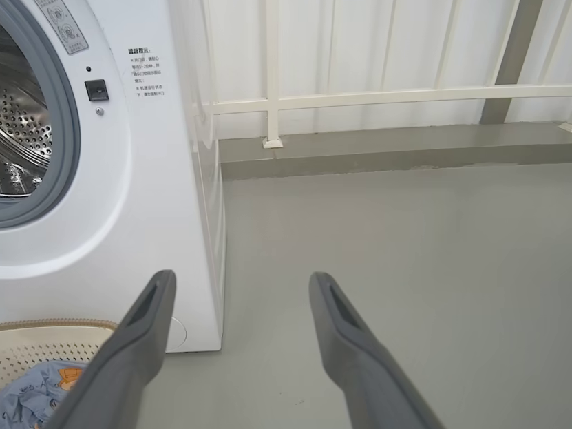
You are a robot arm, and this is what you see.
Looking through the camera, the surface at (290, 38) is about 1.154 m away.
From where the picture was taken, the surface at (341, 77) is about 1.249 m away.
Between the surface at (233, 118) and the surface at (395, 210), the one that comes first in depth is the surface at (395, 210).
Of the surface at (306, 241) and the surface at (120, 375), the one farther from the camera is the surface at (306, 241).
